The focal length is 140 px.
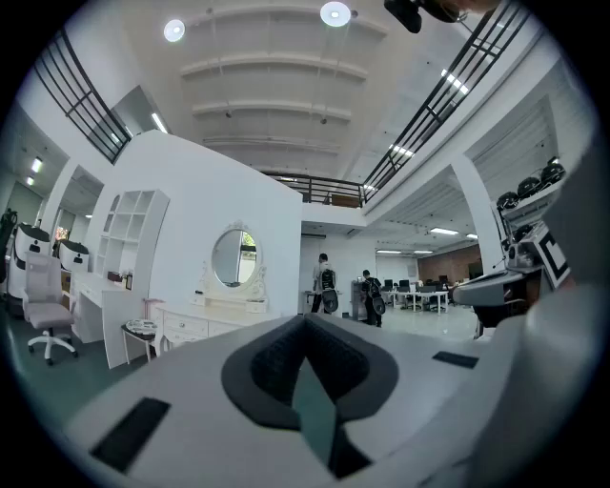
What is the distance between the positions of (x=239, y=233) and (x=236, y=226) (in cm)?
9.6

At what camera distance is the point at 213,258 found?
50.31 inches

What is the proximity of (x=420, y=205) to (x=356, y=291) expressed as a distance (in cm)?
280.8

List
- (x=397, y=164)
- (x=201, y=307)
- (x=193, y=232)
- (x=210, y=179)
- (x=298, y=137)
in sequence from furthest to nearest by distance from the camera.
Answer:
1. (x=298, y=137)
2. (x=397, y=164)
3. (x=210, y=179)
4. (x=193, y=232)
5. (x=201, y=307)

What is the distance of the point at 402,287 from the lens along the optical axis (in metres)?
5.087

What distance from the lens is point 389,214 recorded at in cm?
282.5

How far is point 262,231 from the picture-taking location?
145.8 centimetres

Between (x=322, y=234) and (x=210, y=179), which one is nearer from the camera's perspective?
(x=210, y=179)

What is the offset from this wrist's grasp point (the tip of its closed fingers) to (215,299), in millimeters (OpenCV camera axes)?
(-784, 459, 989)

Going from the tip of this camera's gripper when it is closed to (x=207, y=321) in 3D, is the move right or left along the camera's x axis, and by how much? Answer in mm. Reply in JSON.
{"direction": "left", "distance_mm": 662}

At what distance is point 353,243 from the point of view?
4.406 metres

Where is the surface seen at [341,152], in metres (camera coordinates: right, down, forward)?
(1.478, -3.544, 5.056)

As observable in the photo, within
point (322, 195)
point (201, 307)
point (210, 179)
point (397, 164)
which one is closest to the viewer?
point (201, 307)

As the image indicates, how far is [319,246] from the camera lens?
417.1 cm

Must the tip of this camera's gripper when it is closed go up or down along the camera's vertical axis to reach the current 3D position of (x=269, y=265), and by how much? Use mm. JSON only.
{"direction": "down", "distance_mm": 181}

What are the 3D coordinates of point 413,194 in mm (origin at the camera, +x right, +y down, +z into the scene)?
(1866, -802, 2060)

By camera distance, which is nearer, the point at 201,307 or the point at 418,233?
the point at 201,307

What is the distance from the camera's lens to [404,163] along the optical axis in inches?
94.56

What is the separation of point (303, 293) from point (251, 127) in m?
5.810

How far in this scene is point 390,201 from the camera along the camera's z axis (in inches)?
101.14

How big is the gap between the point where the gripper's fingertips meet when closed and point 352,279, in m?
4.374

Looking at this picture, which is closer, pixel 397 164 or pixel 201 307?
pixel 201 307

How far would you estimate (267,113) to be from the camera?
375.8 cm

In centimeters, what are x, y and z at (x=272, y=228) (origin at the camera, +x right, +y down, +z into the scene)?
(-33.7, -14.0, 148.2)

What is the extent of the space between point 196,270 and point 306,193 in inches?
116.26

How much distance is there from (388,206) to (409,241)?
3194mm

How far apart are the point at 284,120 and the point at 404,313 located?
26.309ft
